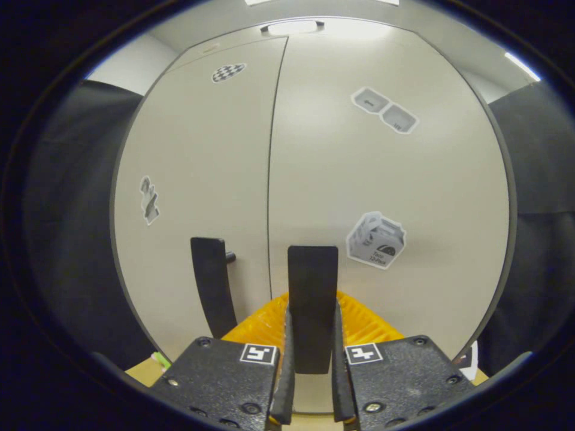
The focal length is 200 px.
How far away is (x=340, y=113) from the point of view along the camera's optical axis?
5.61 inches

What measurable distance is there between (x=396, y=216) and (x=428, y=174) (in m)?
0.052

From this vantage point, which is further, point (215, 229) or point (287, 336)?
point (215, 229)

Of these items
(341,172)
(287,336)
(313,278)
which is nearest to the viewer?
(287,336)

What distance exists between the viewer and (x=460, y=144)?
11.5 cm

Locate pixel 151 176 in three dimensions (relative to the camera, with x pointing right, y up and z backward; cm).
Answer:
(-16.5, 5.3, -18.2)

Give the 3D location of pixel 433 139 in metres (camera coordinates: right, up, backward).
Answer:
(0.129, 0.081, -0.123)

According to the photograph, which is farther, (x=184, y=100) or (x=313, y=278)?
(x=184, y=100)

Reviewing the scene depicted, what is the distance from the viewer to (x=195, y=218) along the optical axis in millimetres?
167

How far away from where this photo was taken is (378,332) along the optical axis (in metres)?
0.074

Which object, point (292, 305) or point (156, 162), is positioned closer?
point (292, 305)

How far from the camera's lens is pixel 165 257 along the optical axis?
175mm

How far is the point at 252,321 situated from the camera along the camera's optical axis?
0.325 ft

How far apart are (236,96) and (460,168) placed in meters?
0.241

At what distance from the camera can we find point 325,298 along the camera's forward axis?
110mm

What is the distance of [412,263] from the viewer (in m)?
0.127

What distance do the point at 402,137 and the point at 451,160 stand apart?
0.177 feet

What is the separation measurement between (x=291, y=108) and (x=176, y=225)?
16.8 cm

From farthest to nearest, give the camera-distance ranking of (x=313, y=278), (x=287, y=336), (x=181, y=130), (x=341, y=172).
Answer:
1. (x=181, y=130)
2. (x=341, y=172)
3. (x=313, y=278)
4. (x=287, y=336)

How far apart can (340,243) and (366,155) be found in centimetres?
8.3

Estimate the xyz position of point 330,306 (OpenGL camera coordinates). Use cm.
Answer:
(2.7, -6.8, -11.0)

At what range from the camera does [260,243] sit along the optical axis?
0.508 ft

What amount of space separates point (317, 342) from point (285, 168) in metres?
0.154
